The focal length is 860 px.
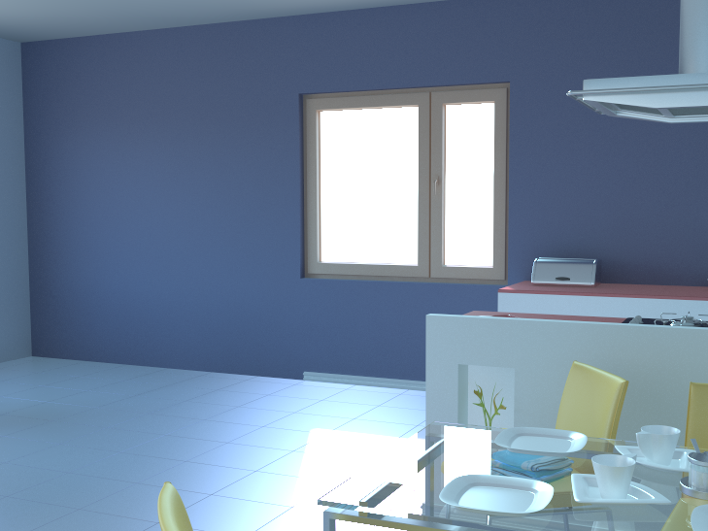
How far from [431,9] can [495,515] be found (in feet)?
14.1

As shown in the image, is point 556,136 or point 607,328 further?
point 556,136

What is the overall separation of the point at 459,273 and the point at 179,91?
2.47 meters

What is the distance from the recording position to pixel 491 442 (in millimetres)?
2250

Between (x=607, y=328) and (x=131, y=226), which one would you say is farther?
(x=131, y=226)

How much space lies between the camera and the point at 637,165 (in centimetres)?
498

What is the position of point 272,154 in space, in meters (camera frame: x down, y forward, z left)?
(-0.77, 6.02, 0.56)

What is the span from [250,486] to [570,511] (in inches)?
88.2

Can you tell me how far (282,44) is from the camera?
5.93 metres

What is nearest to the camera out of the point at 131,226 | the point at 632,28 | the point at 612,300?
the point at 612,300

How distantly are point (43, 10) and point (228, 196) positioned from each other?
1.70 meters

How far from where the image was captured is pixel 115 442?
448 cm

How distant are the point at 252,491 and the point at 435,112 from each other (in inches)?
113

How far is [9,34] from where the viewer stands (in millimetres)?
6596

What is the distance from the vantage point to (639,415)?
2.94m

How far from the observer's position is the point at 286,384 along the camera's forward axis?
231 inches

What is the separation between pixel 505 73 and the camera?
528cm

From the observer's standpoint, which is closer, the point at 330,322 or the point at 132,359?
the point at 330,322

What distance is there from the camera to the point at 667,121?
3.38 m

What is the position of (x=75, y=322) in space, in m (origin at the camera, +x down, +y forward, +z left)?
(0.45, 6.87, 2.19)

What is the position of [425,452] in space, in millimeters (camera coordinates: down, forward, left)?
(473, 2158, -181)

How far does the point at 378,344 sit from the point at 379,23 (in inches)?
82.8

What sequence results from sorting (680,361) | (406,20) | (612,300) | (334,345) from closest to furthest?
(680,361), (612,300), (406,20), (334,345)
